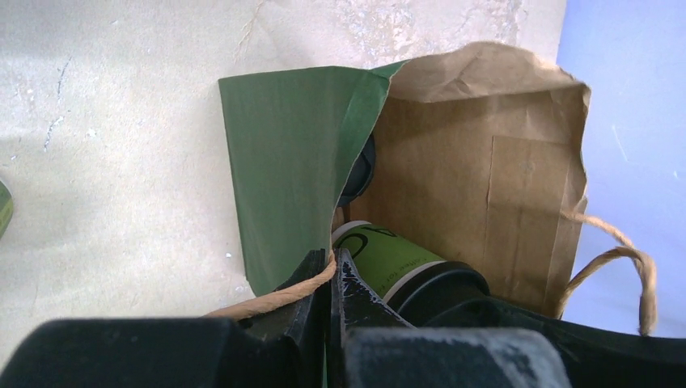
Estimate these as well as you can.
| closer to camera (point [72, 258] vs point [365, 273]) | Point [365, 273]. |
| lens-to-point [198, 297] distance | 36 centimetres. |
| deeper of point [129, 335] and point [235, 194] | Point [235, 194]. |
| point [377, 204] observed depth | 31 centimetres. |
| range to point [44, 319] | 30 centimetres. |
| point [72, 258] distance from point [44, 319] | 6 centimetres. |
